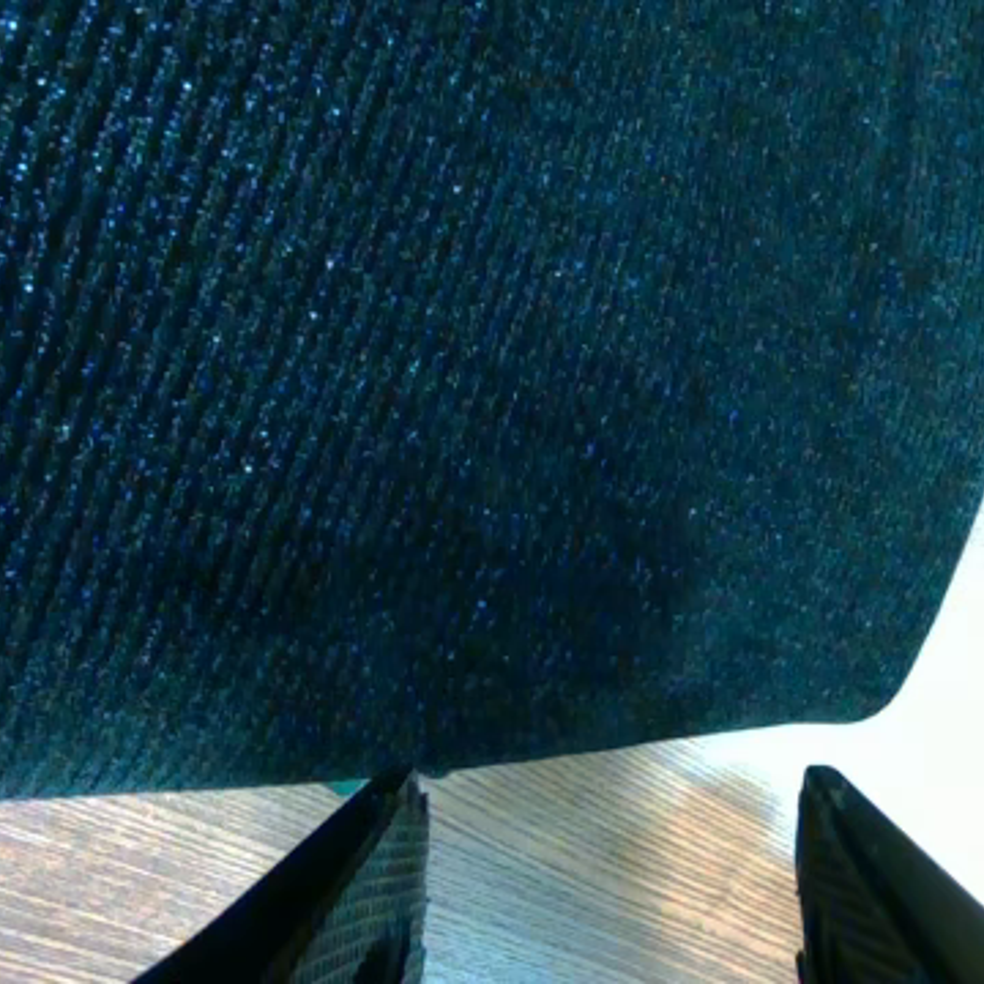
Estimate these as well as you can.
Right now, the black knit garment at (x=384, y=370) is 0.056 m from the gripper tips.
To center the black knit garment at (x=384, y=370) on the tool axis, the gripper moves 0.027 m to the left and 0.040 m up.
